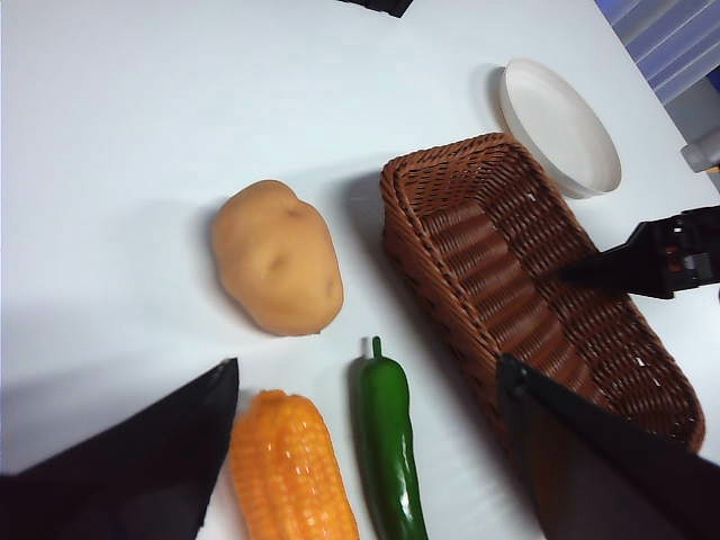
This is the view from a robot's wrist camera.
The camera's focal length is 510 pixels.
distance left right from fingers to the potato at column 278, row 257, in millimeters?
47mm to the left.
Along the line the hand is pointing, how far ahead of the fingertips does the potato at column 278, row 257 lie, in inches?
5.5in.
